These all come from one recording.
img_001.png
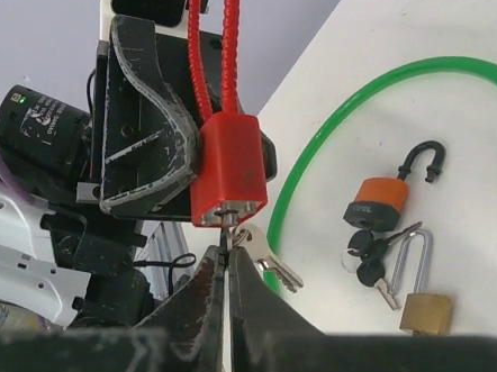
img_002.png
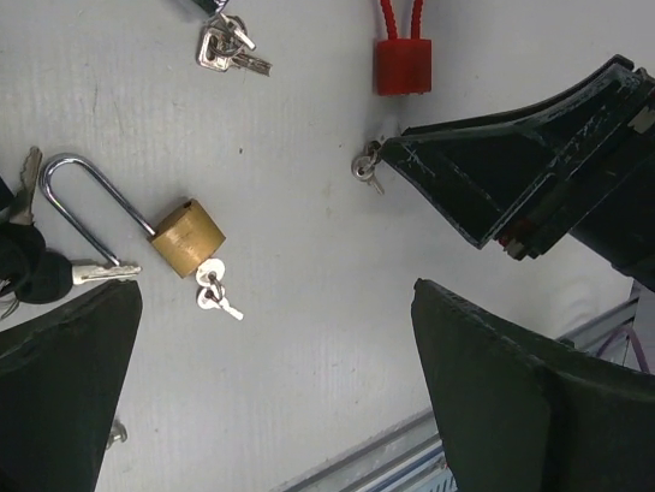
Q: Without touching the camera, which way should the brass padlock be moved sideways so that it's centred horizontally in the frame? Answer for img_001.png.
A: left
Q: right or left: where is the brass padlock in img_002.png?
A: left
